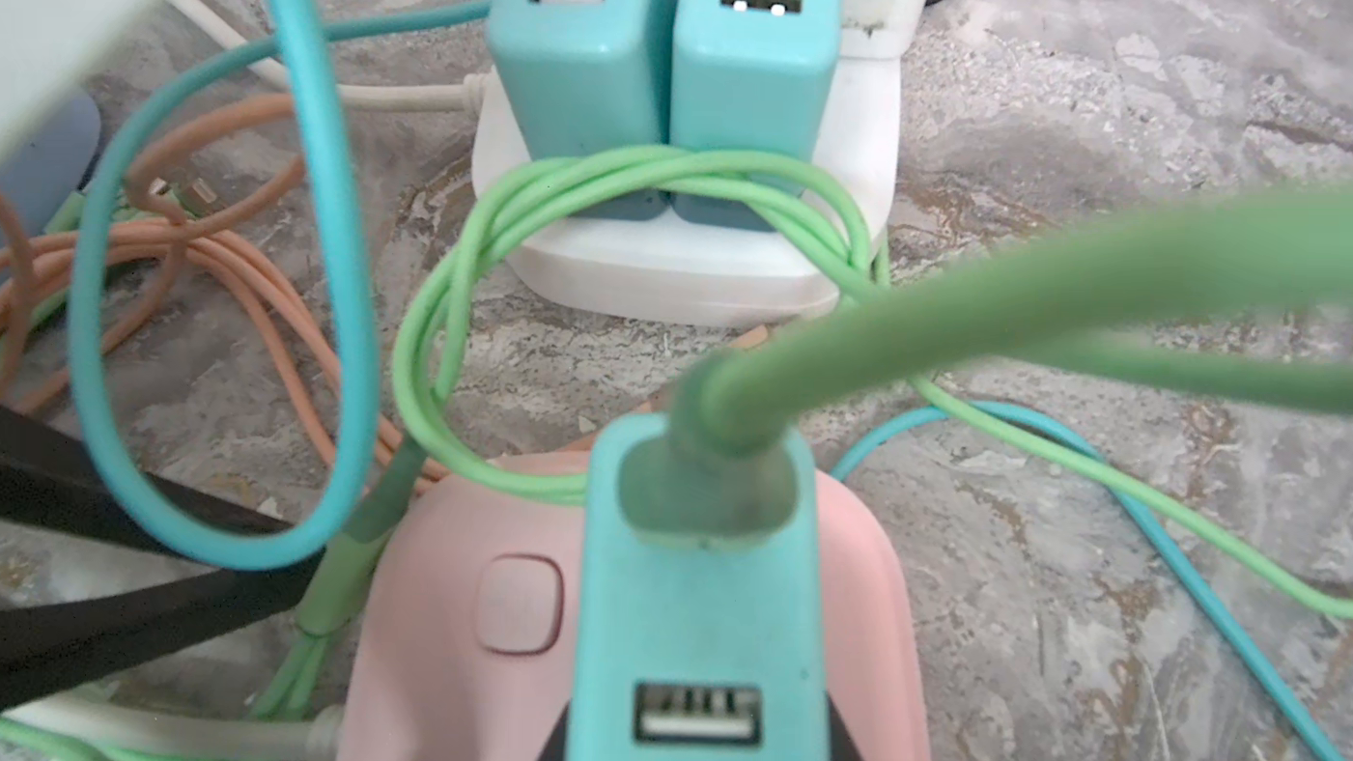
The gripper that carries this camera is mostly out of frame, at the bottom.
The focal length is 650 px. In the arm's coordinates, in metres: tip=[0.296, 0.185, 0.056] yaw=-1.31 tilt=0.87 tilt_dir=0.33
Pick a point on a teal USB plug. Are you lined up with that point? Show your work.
Teal USB plug: at (698, 644)
Going straight down, the gripper lands at: (669, 728)
Error right in the picture ≈ 0.006 m
Error up in the picture ≈ 0.011 m
Picture right, in the arm's axes = (cos(yaw), sin(yaw)) = (cos(-1.31), sin(-1.31)) = (0.258, -0.966)
Picture up, in the arm's axes = (-sin(yaw), cos(yaw)) = (0.966, 0.258)
Move = error right × picture right + error up × picture up = 0.006 × (0.258, -0.966) + 0.011 × (0.966, 0.258) = (0.012, -0.003) m
Goal = tip + move = (0.296, 0.185) + (0.012, -0.003) = (0.308, 0.182) m
Distance to move = √(0.012² + (-0.003)²) = 0.012 m
Lined up (within 0.02 m)? 0.012 < 0.02, so yes
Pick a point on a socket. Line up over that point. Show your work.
Socket: at (867, 594)
Going straight down, the gripper lands at: (669, 728)
Error right in the picture ≈ 0.033 m
Error up in the picture ≈ 0.018 m
Picture right, in the arm's axes = (cos(yaw), sin(yaw)) = (cos(-1.31), sin(-1.31)) = (0.258, -0.966)
Picture up, in the arm's axes = (-sin(yaw), cos(yaw)) = (0.966, 0.258)
Move = error right × picture right + error up × picture up = 0.033 × (0.258, -0.966) + 0.018 × (0.966, 0.258) = (0.026, -0.027) m
Goal = tip + move = (0.296, 0.185) + (0.026, -0.027) = (0.322, 0.158) m
Distance to move = √(0.026² + (-0.027)²) = 0.037 m
Lined up before the move (within 0.02 m)? 0.037 ≥ 0.02, so no
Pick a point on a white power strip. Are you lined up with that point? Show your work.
White power strip: at (698, 263)
Going straight down, the gripper lands at: (669, 728)
Error right in the picture ≈ 0.005 m
Error up in the picture ≈ 0.080 m
Picture right, in the arm's axes = (cos(yaw), sin(yaw)) = (cos(-1.31), sin(-1.31)) = (0.258, -0.966)
Picture up, in the arm's axes = (-sin(yaw), cos(yaw)) = (0.966, 0.258)
Move = error right × picture right + error up × picture up = 0.005 × (0.258, -0.966) + 0.080 × (0.966, 0.258) = (0.079, 0.016) m
Goal = tip + move = (0.296, 0.185) + (0.079, 0.016) = (0.375, 0.201) m
Distance to move = √(0.079² + 0.016²) = 0.081 m
Lined up (within 0.02 m)? 0.081 ≥ 0.02, so no
